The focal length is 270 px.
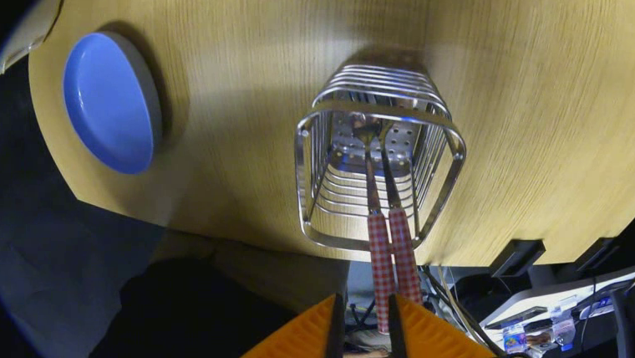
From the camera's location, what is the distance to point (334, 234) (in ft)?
1.08

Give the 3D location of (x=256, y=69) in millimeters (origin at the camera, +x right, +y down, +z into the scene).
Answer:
(-52, -99, 200)

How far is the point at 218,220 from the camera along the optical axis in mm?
378

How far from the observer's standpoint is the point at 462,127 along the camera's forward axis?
190 mm

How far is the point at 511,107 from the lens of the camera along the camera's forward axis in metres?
0.16

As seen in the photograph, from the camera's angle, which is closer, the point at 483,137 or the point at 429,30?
the point at 429,30

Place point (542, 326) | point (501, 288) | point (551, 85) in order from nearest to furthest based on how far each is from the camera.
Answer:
point (551, 85), point (542, 326), point (501, 288)

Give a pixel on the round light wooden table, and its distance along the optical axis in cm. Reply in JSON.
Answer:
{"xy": [492, 85], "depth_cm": 15.8}

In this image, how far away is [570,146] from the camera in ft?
0.54

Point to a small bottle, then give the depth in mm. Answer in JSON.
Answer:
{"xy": [563, 328], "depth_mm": 321}

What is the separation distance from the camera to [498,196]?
226mm

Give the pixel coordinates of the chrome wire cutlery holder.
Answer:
(377, 156)

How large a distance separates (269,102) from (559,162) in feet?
0.88

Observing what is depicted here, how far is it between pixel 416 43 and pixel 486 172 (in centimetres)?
14.4

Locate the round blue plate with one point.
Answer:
(108, 102)

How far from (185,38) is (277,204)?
8.85 inches

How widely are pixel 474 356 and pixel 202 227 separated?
0.42 meters

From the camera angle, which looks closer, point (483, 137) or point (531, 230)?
point (483, 137)

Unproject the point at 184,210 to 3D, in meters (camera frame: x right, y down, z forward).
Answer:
(-0.206, 0.052, 0.384)

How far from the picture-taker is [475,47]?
143 millimetres

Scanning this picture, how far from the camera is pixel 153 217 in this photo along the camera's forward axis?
43.5cm
